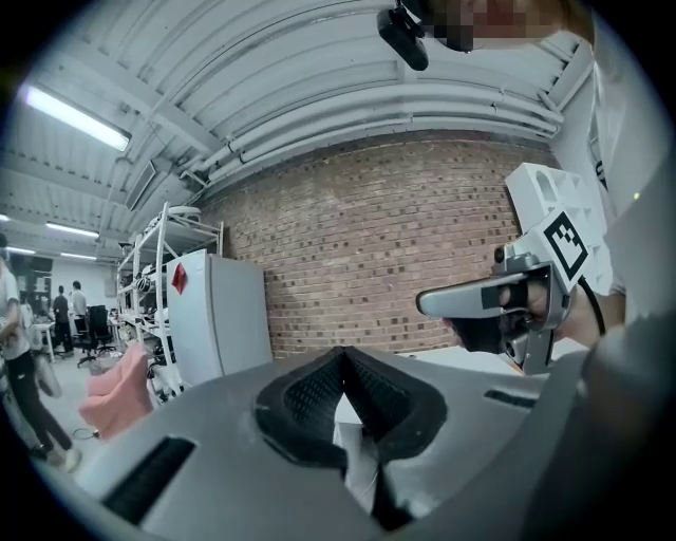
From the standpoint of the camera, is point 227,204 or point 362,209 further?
point 227,204

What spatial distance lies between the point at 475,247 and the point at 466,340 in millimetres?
1183

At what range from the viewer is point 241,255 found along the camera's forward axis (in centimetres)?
137.7

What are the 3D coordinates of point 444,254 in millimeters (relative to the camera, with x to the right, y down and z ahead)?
(736, -94, 997)

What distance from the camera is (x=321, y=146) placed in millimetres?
1285

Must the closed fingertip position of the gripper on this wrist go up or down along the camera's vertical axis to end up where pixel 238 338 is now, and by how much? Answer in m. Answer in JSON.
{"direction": "down", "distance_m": 0.396}

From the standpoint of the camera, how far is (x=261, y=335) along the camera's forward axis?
1079 millimetres

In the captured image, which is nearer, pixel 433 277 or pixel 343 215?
pixel 433 277

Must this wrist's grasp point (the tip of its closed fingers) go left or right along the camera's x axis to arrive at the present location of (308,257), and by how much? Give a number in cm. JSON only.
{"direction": "left", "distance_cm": 24.1}

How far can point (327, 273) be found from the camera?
3.845 ft

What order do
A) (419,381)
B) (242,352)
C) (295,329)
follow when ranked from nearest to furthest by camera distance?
(419,381) < (242,352) < (295,329)

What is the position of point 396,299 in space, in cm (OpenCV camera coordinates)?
(39.6, 22.1, 104.8)

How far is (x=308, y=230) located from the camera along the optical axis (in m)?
1.235

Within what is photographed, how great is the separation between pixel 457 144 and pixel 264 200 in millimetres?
1866

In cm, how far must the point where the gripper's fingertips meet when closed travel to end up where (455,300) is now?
10.3

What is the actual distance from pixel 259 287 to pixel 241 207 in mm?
917

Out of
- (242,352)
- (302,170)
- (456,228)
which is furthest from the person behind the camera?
(302,170)

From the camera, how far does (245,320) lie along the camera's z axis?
0.954 meters

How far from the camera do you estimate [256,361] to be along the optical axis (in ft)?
3.153

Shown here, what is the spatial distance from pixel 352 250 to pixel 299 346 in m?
0.855

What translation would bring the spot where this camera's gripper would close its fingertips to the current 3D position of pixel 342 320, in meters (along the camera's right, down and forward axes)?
(0.019, 0.333, 1.008)

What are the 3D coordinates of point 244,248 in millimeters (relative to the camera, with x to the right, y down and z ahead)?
(-894, -177, 1374)

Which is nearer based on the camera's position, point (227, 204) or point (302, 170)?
point (302, 170)

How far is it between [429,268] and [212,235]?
75.24 inches

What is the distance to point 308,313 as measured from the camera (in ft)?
3.870

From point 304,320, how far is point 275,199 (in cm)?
110.3

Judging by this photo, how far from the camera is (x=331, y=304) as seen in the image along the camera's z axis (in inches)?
45.13
